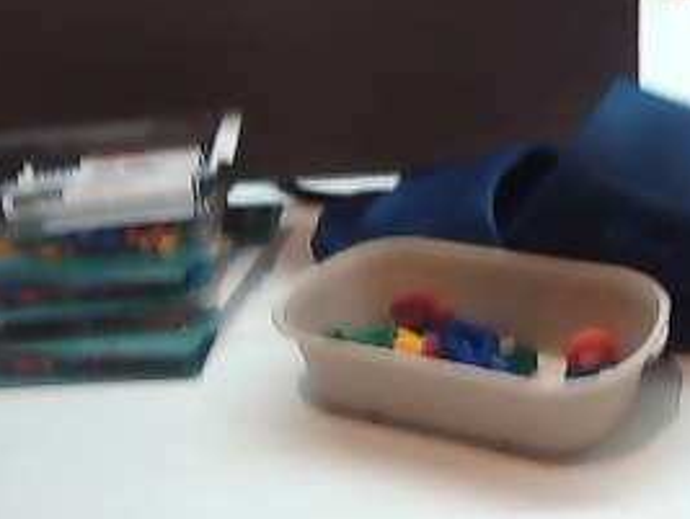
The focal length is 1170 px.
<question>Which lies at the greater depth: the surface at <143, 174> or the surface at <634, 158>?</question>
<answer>Comparing the surface at <634, 158> and the surface at <143, 174>, the more distant object is the surface at <143, 174>.</answer>
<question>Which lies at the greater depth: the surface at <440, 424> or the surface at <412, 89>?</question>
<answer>Comparing the surface at <412, 89> and the surface at <440, 424>, the more distant object is the surface at <412, 89>.</answer>
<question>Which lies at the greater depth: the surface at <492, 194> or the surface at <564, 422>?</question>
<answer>Comparing the surface at <564, 422> and the surface at <492, 194>, the more distant object is the surface at <492, 194>.</answer>
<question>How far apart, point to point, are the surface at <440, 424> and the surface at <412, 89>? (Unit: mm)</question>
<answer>A straight line from the surface at <440, 424> to the surface at <412, 89> would be 290 mm long.</answer>
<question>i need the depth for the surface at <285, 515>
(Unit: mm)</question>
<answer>The surface at <285, 515> has a depth from the camera of 513 mm.</answer>
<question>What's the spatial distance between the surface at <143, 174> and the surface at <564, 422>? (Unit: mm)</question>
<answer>Measured in 3D, the distance from the surface at <143, 174> to the surface at <564, 422> is 314 mm.</answer>
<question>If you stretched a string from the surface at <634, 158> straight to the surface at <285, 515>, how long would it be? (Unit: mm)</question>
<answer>The direct distance between the surface at <634, 158> and the surface at <285, 515> works out to 240 mm.</answer>
